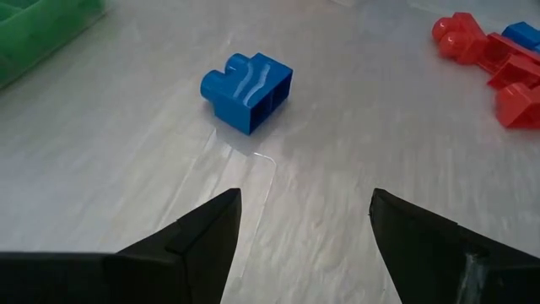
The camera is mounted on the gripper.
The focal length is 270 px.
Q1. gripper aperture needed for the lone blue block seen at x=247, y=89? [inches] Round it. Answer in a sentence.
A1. Width-wise, the lone blue block seen at x=247, y=89 comes in at 3 in.

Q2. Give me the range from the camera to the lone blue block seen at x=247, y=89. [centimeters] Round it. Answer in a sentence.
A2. The camera sees the lone blue block seen at x=247, y=89 at a depth of 21 cm.

